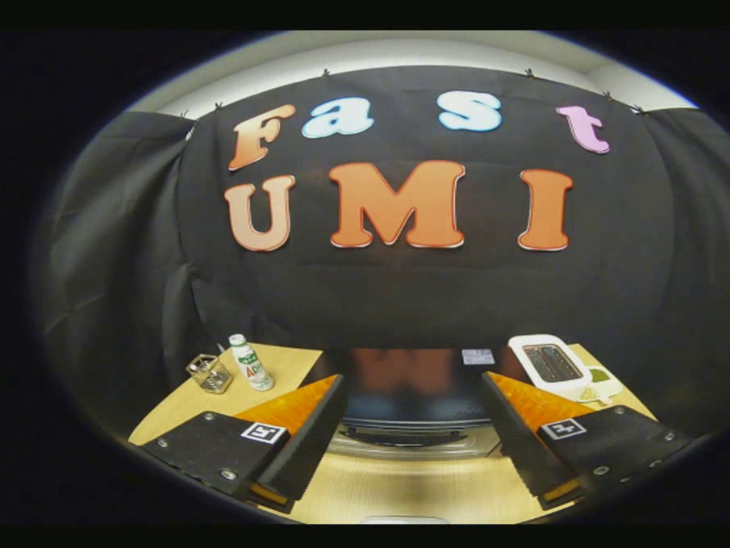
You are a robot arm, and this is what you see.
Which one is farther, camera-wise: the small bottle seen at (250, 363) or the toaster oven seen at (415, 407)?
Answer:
the small bottle
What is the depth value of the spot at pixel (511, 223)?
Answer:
68.6 cm
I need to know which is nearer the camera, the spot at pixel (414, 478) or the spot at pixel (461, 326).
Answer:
the spot at pixel (414, 478)
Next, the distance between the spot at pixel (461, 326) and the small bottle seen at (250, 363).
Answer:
65.5 cm
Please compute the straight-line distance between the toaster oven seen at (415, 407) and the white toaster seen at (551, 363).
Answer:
30.5 cm
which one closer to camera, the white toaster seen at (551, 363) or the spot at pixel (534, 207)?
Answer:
the white toaster seen at (551, 363)
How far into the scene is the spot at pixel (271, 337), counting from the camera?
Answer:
106.2 cm
